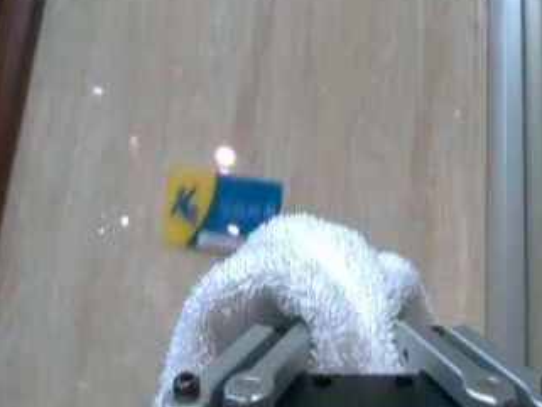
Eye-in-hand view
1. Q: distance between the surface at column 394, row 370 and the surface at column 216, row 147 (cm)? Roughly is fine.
47 cm.
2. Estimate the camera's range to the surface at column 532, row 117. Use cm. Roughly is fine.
58 cm.
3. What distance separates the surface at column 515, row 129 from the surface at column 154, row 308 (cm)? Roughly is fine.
42 cm.
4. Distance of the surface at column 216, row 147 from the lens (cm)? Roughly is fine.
61 cm.
